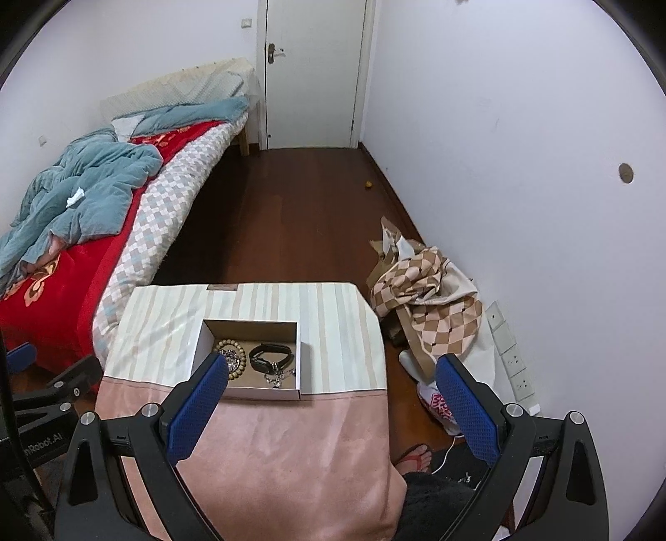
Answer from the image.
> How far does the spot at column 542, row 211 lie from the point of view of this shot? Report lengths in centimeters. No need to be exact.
Around 50 cm.
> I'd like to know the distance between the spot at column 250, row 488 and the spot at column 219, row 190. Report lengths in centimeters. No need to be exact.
I get 175 cm.
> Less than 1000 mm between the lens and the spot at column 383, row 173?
no
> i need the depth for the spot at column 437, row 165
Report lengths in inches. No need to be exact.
The depth is 40 in.
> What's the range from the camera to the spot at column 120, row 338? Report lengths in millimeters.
That's 414 mm.
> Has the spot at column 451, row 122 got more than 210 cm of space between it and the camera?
no
